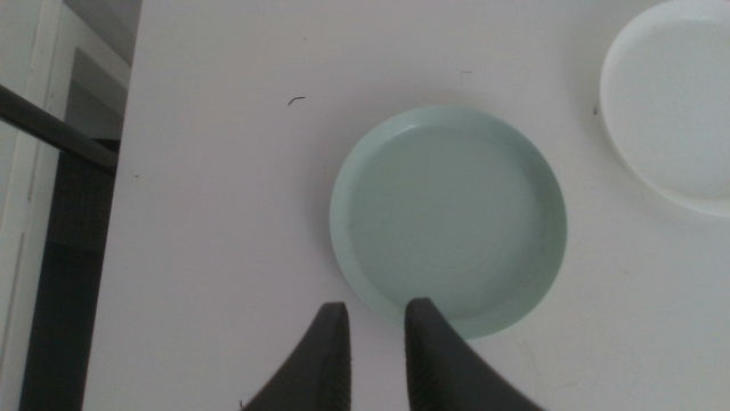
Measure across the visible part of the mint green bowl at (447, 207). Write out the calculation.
Physical span: about 18.5 cm
Opposite edges: (332, 200), (565, 240)
Span in the image = sqrt((565 - 332)^2 + (240 - 200)^2) = 236 px
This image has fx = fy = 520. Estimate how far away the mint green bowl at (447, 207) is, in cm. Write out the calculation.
Depth = focal length * physical span / span in the image = 520 * 18.5 / 236 = 40.8 cm
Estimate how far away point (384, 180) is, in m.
0.43
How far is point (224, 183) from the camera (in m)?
0.44
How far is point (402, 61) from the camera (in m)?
0.46
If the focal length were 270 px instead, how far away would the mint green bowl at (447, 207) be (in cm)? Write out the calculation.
Depth = focal length * physical span / span in the image = 270 * 18.5 / 236 = 21.2 cm
